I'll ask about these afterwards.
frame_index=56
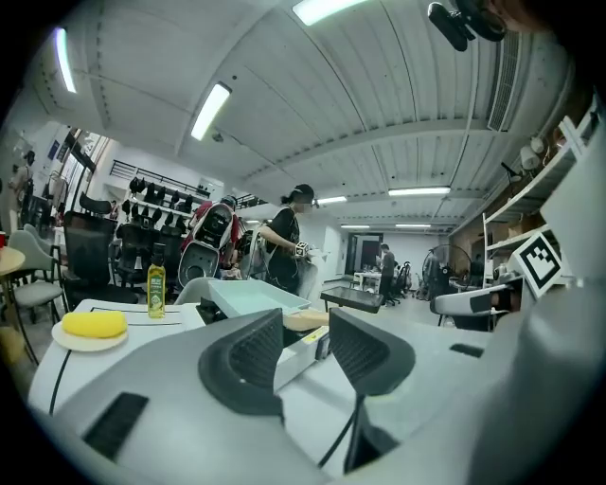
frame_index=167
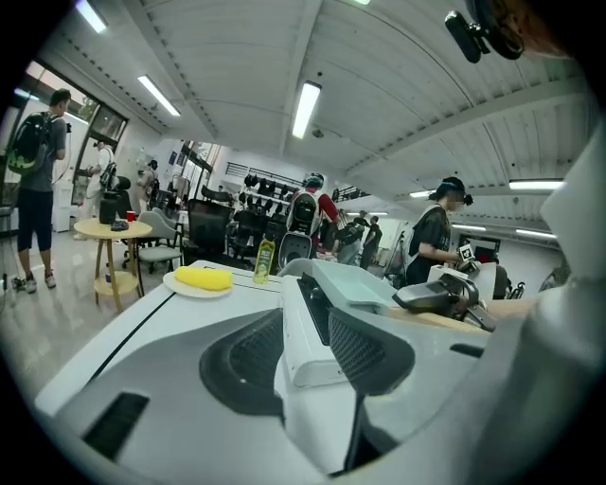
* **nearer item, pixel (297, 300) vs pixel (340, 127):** pixel (297, 300)
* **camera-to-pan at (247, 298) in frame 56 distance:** 0.3 m
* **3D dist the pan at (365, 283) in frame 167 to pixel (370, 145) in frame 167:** 2.9 m
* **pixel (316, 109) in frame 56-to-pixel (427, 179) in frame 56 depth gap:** 0.8 m
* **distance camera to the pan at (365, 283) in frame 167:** 0.3 m
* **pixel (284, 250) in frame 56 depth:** 1.0 m
